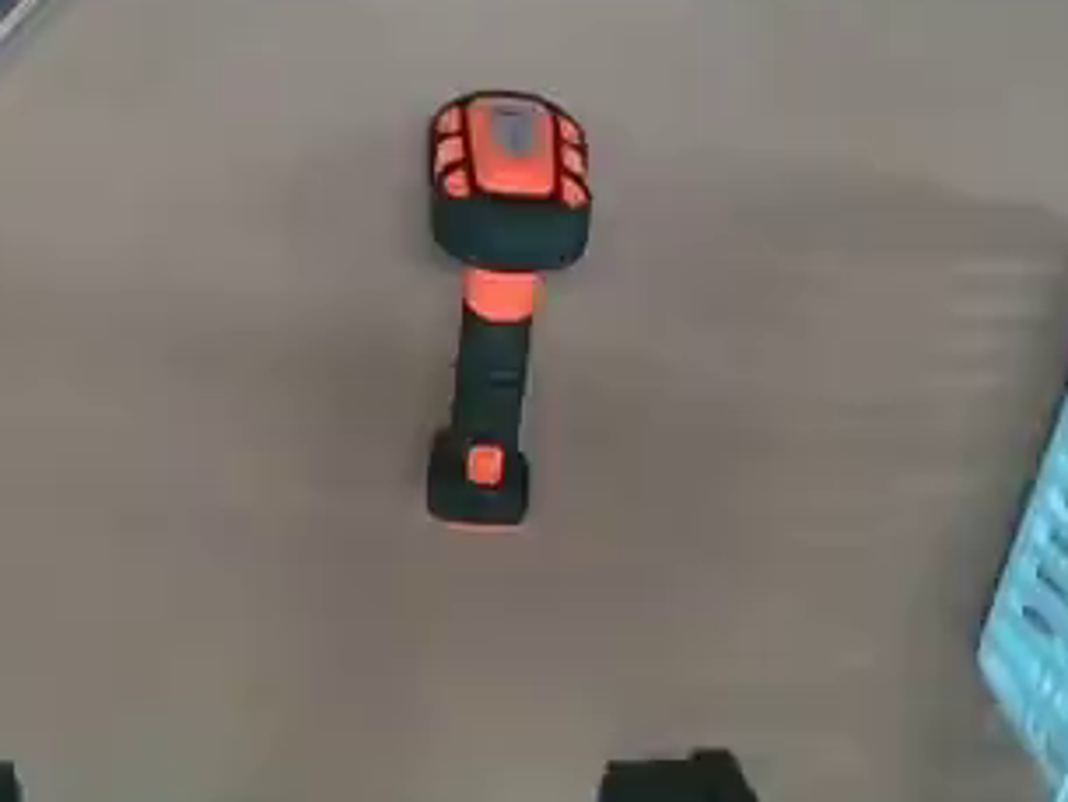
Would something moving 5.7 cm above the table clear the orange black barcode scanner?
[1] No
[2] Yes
[1] No

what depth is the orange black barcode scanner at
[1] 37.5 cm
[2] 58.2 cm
[2] 58.2 cm

